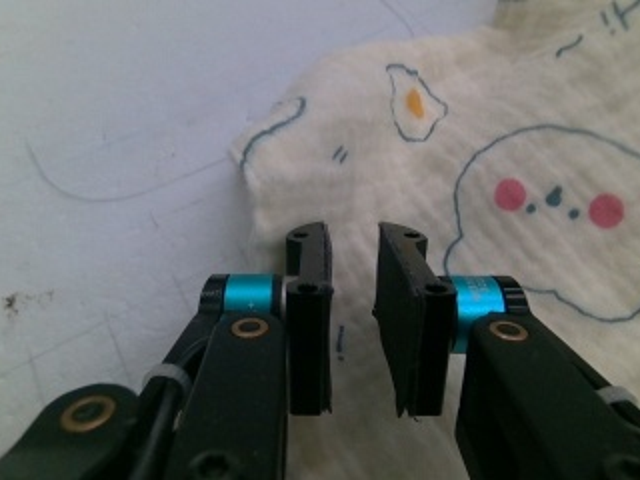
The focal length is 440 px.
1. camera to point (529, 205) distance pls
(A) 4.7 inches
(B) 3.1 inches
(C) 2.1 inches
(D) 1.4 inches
A
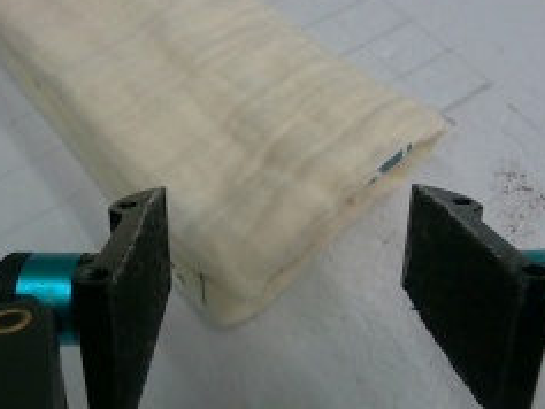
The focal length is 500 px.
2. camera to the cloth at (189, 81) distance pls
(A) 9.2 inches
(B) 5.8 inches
B
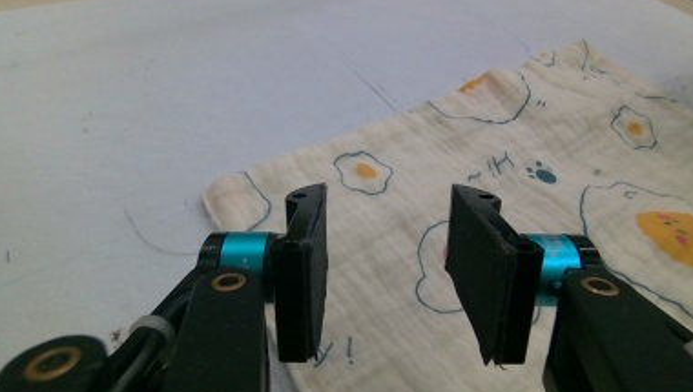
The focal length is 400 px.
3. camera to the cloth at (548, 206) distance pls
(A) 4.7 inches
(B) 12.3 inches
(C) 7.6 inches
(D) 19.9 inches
C
